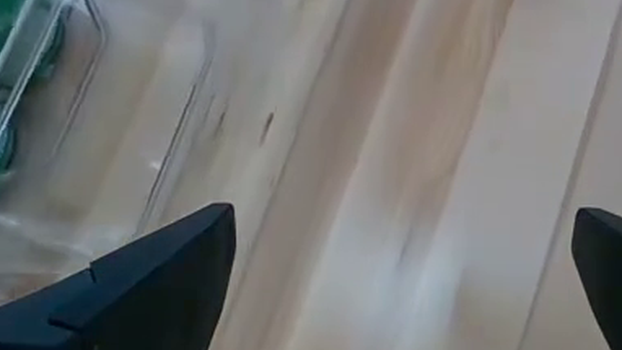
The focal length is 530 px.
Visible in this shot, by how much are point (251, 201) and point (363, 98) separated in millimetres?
71

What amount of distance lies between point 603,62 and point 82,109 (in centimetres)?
26.8

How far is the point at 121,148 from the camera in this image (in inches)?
11.35

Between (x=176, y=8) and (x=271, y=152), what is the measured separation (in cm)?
10.9

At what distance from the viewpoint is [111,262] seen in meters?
0.08

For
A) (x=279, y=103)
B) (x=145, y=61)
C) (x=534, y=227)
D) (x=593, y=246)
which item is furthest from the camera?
(x=145, y=61)

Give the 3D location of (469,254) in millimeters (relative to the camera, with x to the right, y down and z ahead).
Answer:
(63, 32, 207)

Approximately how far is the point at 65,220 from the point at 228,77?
0.378 ft

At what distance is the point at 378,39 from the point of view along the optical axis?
0.801 ft

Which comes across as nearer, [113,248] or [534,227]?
[534,227]

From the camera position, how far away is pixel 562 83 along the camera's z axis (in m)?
0.21

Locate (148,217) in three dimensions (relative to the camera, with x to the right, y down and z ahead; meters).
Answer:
(-0.079, 0.020, 0.271)

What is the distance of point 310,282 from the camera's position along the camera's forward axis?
23.1 cm

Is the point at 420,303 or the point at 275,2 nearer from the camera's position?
the point at 420,303

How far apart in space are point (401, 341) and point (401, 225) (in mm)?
46

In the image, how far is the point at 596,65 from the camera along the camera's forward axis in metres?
0.20

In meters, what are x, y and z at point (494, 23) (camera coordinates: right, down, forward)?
(0.081, -0.067, 0.224)

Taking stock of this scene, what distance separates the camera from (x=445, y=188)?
21.7cm

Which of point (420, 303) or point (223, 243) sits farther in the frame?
point (420, 303)

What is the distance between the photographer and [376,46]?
0.24 meters

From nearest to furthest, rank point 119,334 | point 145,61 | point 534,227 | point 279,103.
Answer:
1. point 119,334
2. point 534,227
3. point 279,103
4. point 145,61

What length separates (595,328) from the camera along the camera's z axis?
184 millimetres

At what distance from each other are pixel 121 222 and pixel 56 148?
0.219 ft
